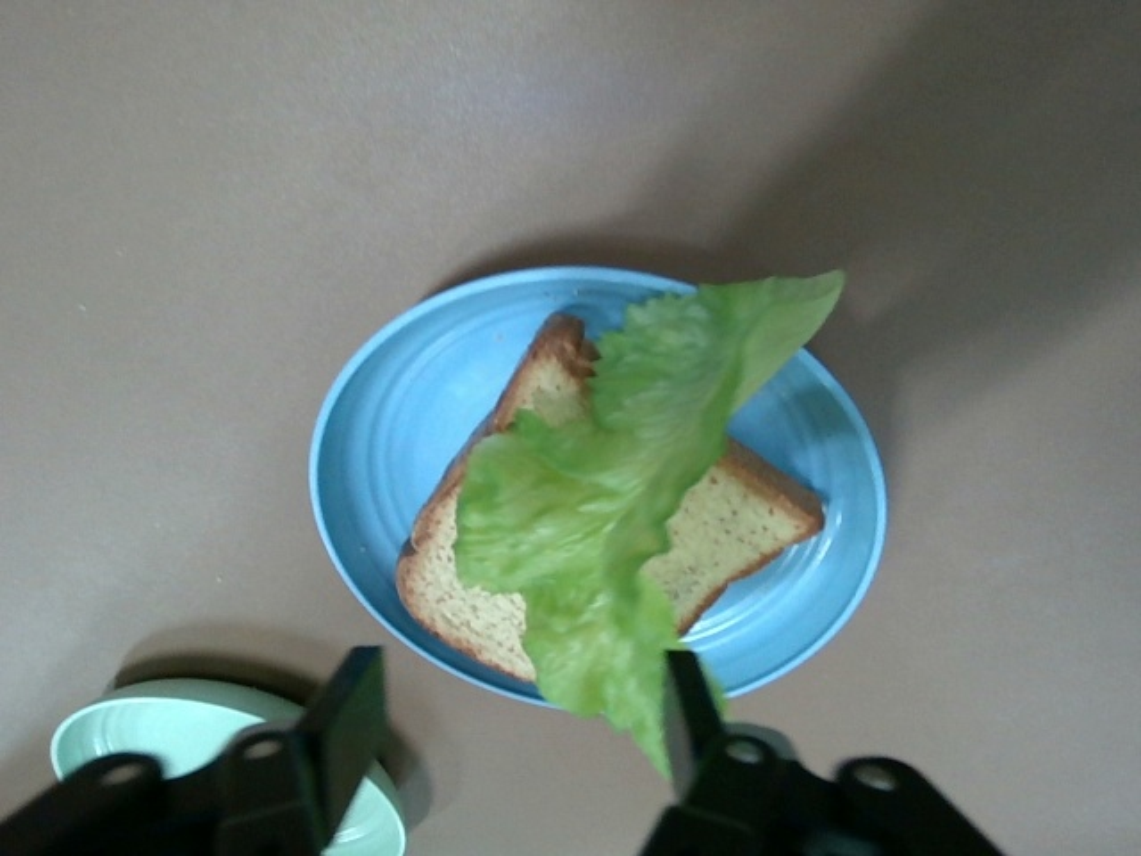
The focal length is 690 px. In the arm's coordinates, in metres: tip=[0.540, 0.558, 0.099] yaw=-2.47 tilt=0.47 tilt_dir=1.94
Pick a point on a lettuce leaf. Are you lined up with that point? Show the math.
Lettuce leaf: at (567, 503)
Spot straight below the gripper: (553, 577)
Error right in the picture ≈ 0.003 m
Error up in the picture ≈ 0.021 m
Picture right, in the arm's axes = (cos(yaw), sin(yaw)) = (cos(-2.47), sin(-2.47)) = (-0.783, -0.622)
Picture up, in the arm's axes = (-sin(yaw), cos(yaw)) = (0.622, -0.783)
Move = error right × picture right + error up × picture up = 0.003 × (-0.783, -0.622) + 0.021 × (0.622, -0.783) = (0.011, -0.018) m
Target = tip + move = (0.540, 0.558) + (0.011, -0.018) = (0.551, 0.540) m
Length of the move = √(0.011² + (-0.018)²) = 0.021 m
Lined up (within 0.02 m)? 0.021 ≥ 0.02, so no
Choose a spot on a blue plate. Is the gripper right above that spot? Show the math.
Blue plate: at (414, 393)
Spot straight below the gripper: (553, 577)
Error right in the picture ≈ -0.058 m
Error up in the picture ≈ 0.022 m
Picture right, in the arm's axes = (cos(yaw), sin(yaw)) = (cos(-2.47), sin(-2.47)) = (-0.783, -0.622)
Picture up, in the arm's axes = (-sin(yaw), cos(yaw)) = (0.622, -0.783)
Move = error right × picture right + error up × picture up = -0.058 × (-0.783, -0.622) + 0.022 × (0.622, -0.783) = (0.059, 0.019) m
Target = tip + move = (0.540, 0.558) + (0.059, 0.019) = (0.599, 0.577) m
Length of the move = √(0.059² + 0.019²) = 0.062 m
Lined up (within 0.02 m)? 0.062 ≥ 0.02, so no
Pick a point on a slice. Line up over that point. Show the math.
Slice: at (746, 512)
Spot straight below the gripper: (553, 577)
Error right in the picture ≈ 0.056 m
Error up in the picture ≈ -0.006 m (as if seen from straight overhead; perspective puts the point's pixel above the landing spot)
Picture right, in the arm's axes = (cos(yaw), sin(yaw)) = (cos(-2.47), sin(-2.47)) = (-0.783, -0.622)
Picture up, in the arm's axes = (-sin(yaw), cos(yaw)) = (0.622, -0.783)
Move = error right × picture right + error up × picture up = 0.056 × (-0.783, -0.622) + (-0.006) × (0.622, -0.783) = (-0.048, -0.030) m
Target = tip + move = (0.540, 0.558) + (-0.048, -0.030) = (0.492, 0.528) m
Length of the move = √((-0.048)² + (-0.030)²) = 0.057 m
Lined up before the move (within 0.02 m)? 0.057 ≥ 0.02, so no
